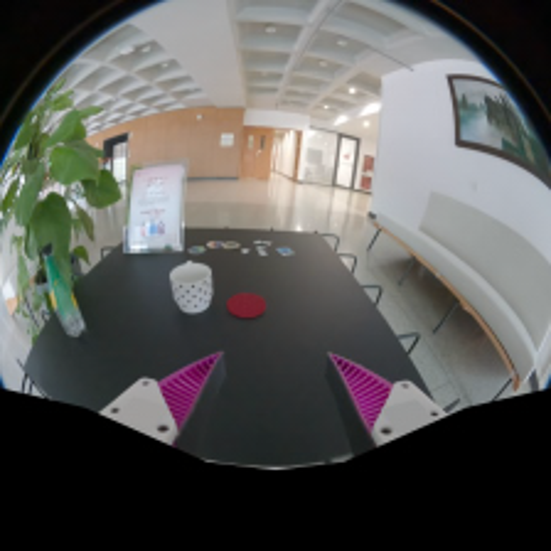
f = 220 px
**Question:** Depth check: which is nearer the camera, the white cup at (x=190, y=289) or the dark table at (x=284, y=370)?
**Answer:** The dark table

**Question:** camera to the point at (x=416, y=215) distance pls
Use cm.
**Answer:** 219 cm

**Question:** At what distance from the camera does the framed sign at (x=156, y=207) appear in cm?
**Answer:** 65 cm

**Question:** Work out how far the point at (x=163, y=279) is from the camera's viewpoint. Use cm.
**Answer:** 54 cm

**Question:** Depth to the point at (x=303, y=116), please. Use cm.
**Answer:** 577 cm

**Question:** Tell me the distance from the viewpoint to the point at (x=129, y=198). Use cm.
**Answer:** 62 cm

